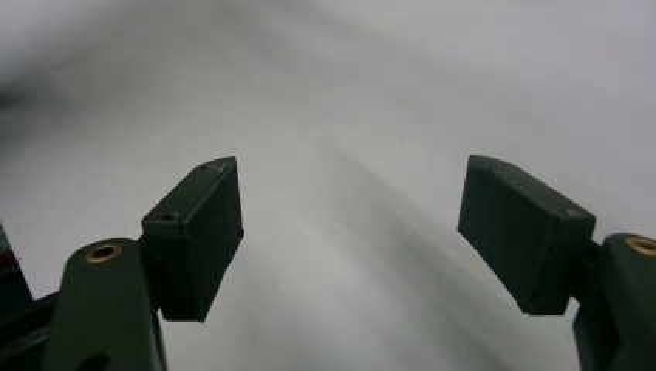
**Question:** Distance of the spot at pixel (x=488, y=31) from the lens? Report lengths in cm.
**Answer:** Looks like 18.3 centimeters.

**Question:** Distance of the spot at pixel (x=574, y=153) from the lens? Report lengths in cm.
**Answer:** Looks like 14.3 centimeters.

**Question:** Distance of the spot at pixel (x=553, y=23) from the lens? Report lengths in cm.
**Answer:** Looks like 17.6 centimeters.

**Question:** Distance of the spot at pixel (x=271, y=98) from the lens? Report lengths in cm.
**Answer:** Looks like 19.8 centimeters.

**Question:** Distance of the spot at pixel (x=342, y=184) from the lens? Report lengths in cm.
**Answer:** Looks like 16.2 centimeters.

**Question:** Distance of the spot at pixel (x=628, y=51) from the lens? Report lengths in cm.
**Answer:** Looks like 15.9 centimeters.

